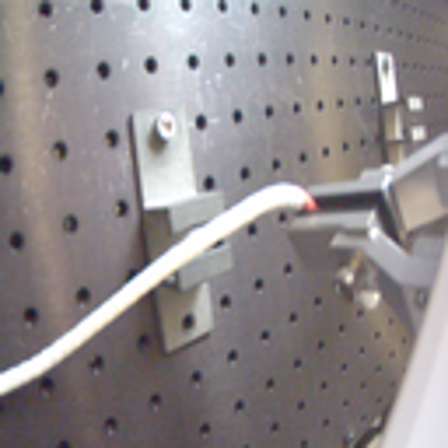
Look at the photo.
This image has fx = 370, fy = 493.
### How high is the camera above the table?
Roughly 16.0 centimetres

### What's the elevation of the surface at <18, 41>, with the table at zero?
Roughly 0.0 centimetres

